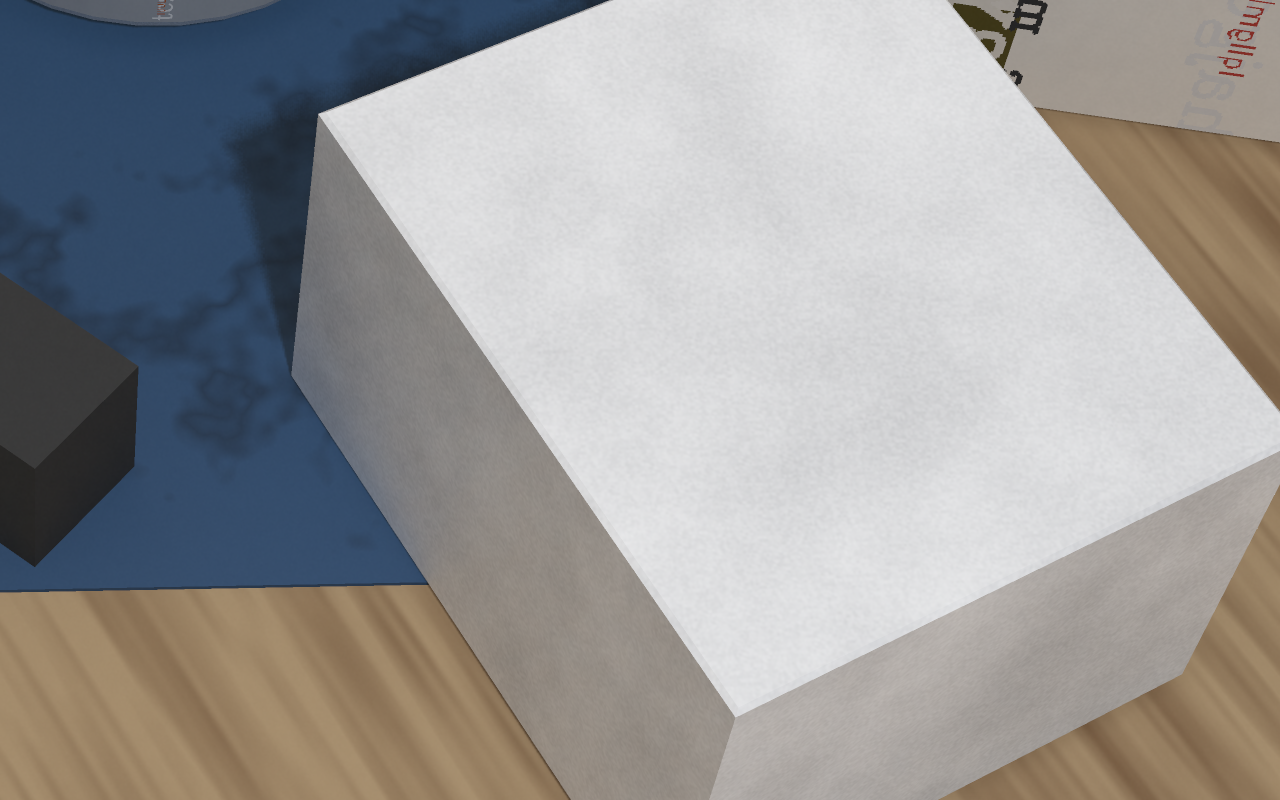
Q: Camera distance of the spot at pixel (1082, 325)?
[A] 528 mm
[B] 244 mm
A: [A] 528 mm
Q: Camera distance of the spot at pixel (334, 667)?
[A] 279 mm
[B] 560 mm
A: [B] 560 mm
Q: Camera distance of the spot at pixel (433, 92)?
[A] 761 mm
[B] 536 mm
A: [B] 536 mm
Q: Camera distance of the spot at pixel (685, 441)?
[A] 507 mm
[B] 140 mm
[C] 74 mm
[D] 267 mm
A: [A] 507 mm
